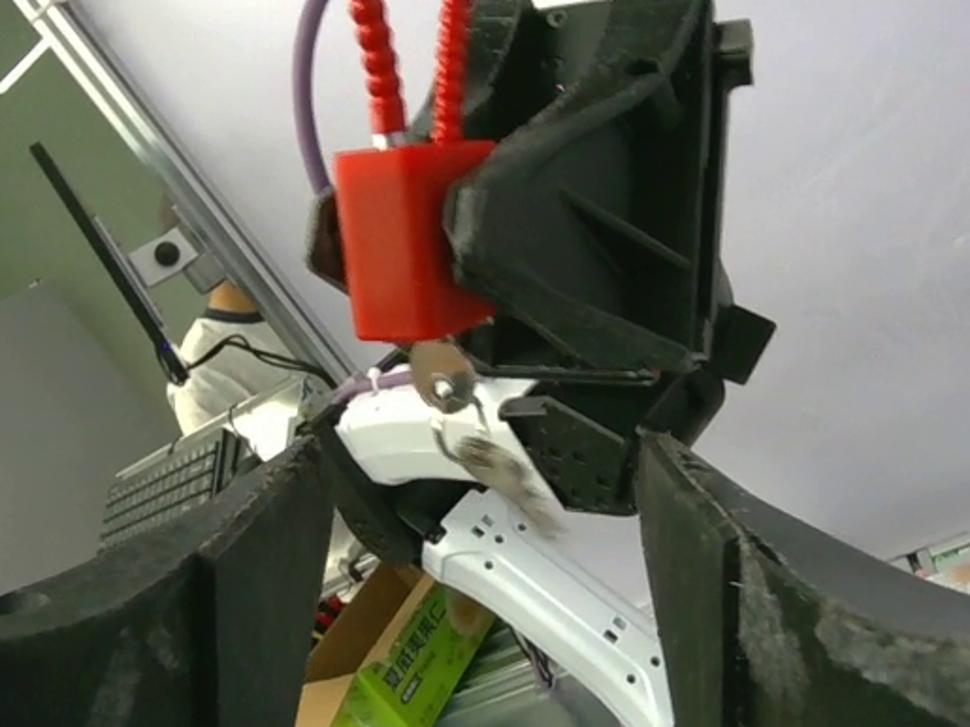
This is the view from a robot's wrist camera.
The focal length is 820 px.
Is the gripper's aim off the red lock located at (411, 302) by no more than 2 cm? Return JSON.
=> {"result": false}
distance camera the red lock located at (411, 302)
Measure in centimeters. No need to be exact. Return JSON.
=> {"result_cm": 13}
